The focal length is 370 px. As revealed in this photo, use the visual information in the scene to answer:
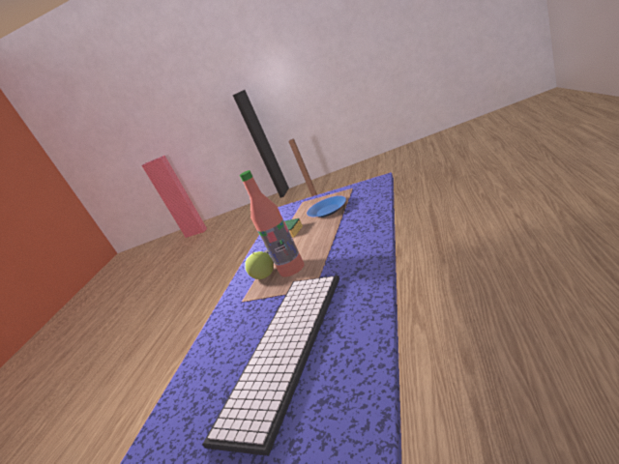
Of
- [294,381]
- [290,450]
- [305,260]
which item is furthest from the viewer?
[305,260]

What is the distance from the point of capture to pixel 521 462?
1038mm

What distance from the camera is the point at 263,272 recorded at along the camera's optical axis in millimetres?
1025

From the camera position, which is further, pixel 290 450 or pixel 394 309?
pixel 394 309

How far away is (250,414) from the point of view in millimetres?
622

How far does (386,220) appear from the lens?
108.4 cm

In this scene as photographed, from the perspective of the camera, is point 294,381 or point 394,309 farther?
point 394,309

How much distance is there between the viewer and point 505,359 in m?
1.334

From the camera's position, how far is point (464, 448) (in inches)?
44.44

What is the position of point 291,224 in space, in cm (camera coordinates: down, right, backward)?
(-2.4, -6.0, -124.6)

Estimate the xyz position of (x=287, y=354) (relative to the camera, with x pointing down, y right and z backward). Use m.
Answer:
(0.237, -0.042, -0.716)

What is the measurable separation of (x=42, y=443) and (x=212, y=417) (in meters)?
1.939

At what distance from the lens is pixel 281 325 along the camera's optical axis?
0.805 metres

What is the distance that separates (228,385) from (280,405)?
164 millimetres

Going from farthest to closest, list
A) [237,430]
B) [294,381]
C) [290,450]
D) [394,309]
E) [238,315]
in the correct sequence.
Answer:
1. [238,315]
2. [394,309]
3. [294,381]
4. [237,430]
5. [290,450]

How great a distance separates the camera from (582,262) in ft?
5.208

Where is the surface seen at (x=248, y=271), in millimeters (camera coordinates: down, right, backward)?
(109, -171, -1033)

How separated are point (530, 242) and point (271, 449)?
5.695 ft

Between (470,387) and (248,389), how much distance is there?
949 mm

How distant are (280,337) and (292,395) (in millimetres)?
148

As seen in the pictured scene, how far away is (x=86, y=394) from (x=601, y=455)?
96.21 inches

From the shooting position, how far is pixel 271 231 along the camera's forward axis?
3.145ft

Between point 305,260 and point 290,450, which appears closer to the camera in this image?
point 290,450
